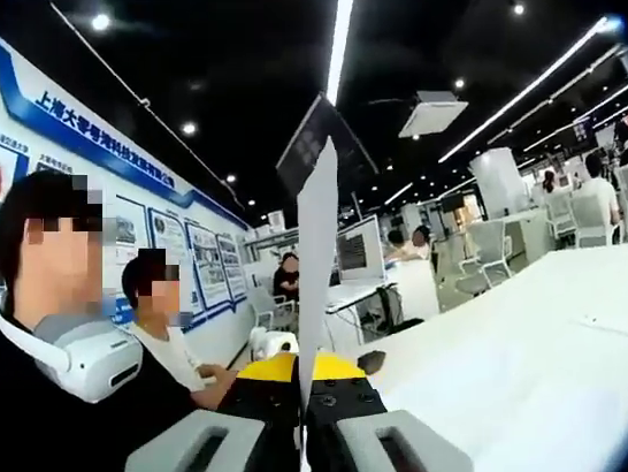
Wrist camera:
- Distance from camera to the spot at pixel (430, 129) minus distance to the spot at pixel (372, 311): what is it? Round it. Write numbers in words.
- sixty-two centimetres
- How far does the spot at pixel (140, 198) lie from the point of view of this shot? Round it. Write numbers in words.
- one hundred seventy-five centimetres
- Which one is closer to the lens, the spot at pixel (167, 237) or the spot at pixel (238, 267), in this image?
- the spot at pixel (167, 237)
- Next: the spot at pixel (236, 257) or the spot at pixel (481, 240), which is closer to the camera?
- the spot at pixel (481, 240)
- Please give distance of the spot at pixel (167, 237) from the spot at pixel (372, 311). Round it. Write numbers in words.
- two hundred thirty-three centimetres
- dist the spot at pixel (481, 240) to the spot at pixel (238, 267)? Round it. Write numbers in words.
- three hundred ninety-three centimetres
